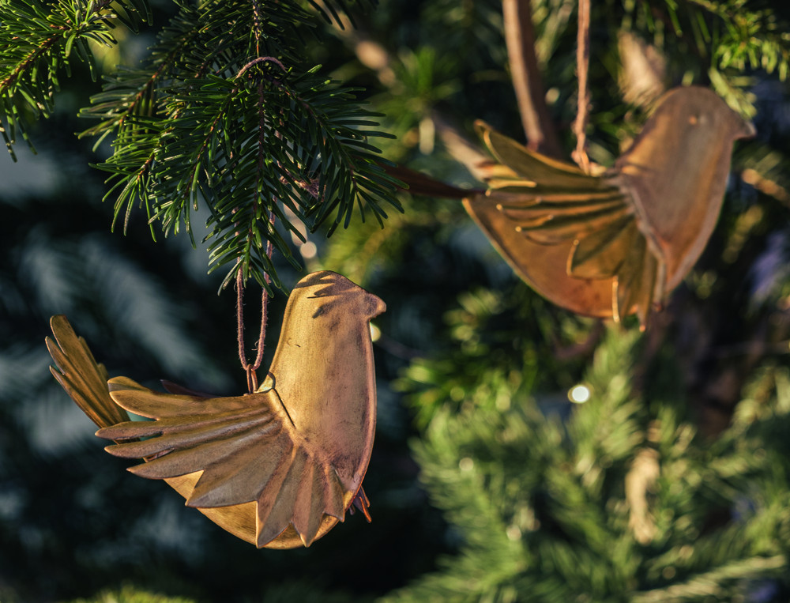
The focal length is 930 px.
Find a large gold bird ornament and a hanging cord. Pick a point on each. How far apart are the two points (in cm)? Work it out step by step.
Large gold bird ornament: at (257, 432), depth ≈ 27.7 cm
Hanging cord: at (263, 322), depth ≈ 28.5 cm
Difference in the image plane ≈ 3.3 cm
Depth difference = 28.5 − 27.7 = 0.8 cm
Straight-line distance = √(difference in the image plane² + depth difference²) = √(3.3² + 0.8²) = 3.4 cm
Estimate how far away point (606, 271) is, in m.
0.33
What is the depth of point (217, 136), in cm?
26.2
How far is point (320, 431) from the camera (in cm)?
27.7
